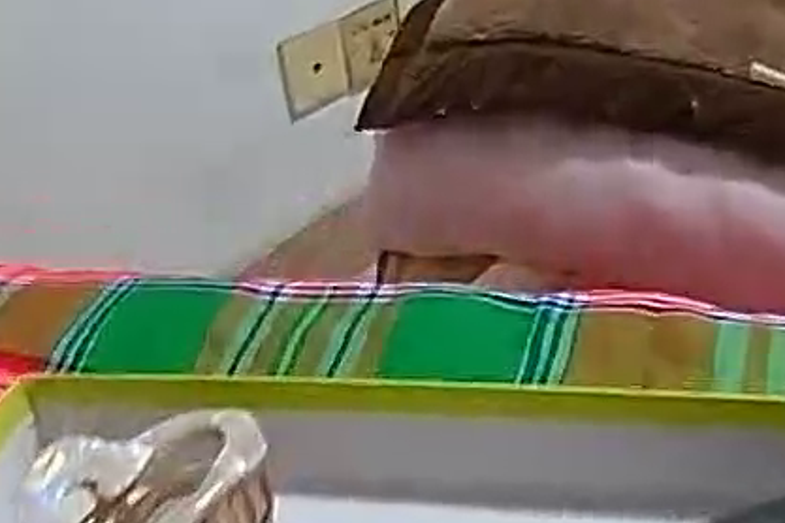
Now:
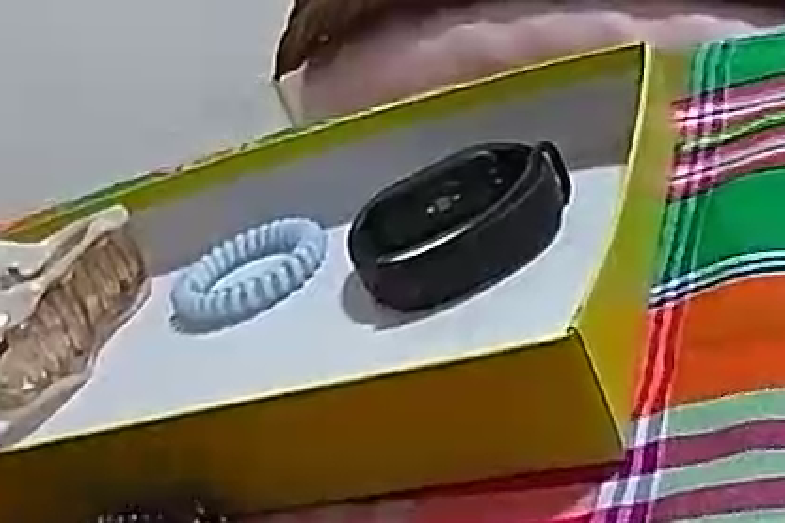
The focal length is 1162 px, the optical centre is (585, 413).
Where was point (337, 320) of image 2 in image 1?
out of view
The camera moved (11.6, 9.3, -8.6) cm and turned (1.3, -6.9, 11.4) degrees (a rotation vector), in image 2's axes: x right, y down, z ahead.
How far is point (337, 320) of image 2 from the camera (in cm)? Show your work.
Same point in image 1: out of view, so can't triangulate
Estimated depth ≈ 32.5 cm
